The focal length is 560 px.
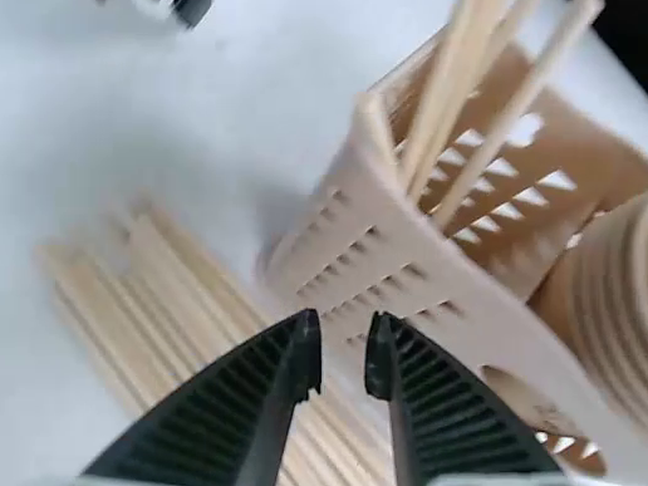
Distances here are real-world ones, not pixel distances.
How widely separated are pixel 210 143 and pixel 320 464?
0.173 meters

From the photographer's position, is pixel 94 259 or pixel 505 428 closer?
pixel 505 428

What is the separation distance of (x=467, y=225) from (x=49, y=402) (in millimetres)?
200

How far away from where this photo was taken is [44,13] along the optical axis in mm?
304

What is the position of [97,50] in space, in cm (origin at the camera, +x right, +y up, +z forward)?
(-12.0, 10.2, 30.5)

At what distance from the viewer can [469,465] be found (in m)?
0.084

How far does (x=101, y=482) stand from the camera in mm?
79

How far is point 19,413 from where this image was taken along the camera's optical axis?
0.247 m

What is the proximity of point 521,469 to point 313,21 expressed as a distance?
1.041 feet

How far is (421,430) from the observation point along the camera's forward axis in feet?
0.302

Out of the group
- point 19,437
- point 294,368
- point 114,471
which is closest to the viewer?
point 114,471

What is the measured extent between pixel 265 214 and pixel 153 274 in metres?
0.065

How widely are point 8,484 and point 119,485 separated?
20.1cm

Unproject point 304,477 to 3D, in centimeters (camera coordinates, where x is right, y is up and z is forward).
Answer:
(-0.9, -10.9, 26.5)

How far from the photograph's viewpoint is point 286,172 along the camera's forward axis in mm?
316

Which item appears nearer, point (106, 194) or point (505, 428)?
point (505, 428)

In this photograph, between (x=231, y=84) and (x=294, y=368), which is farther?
(x=231, y=84)

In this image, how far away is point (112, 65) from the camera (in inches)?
12.00

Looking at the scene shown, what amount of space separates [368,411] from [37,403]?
0.150 meters

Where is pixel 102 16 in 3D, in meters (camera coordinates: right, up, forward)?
(-0.120, 0.122, 0.312)

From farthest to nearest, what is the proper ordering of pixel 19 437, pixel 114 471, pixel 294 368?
pixel 19 437 > pixel 294 368 > pixel 114 471

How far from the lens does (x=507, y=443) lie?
88 millimetres

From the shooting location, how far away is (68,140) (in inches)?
11.31
